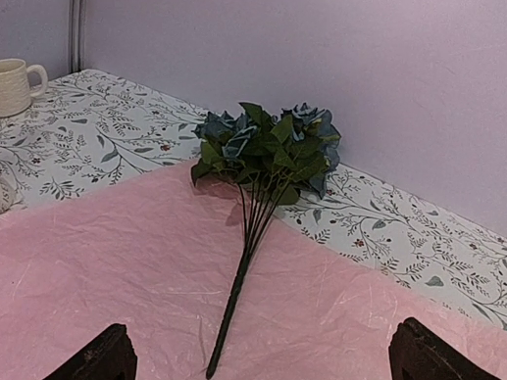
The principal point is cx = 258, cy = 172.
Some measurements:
Input: In centimeters, how far is the green leaf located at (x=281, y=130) from the fingertips along x, y and z, given camera axes x right, y down, z forward? Positive values mean it lies in that axis's positive direction from the fingertips.
Output: (3.0, -10.9, 35.5)
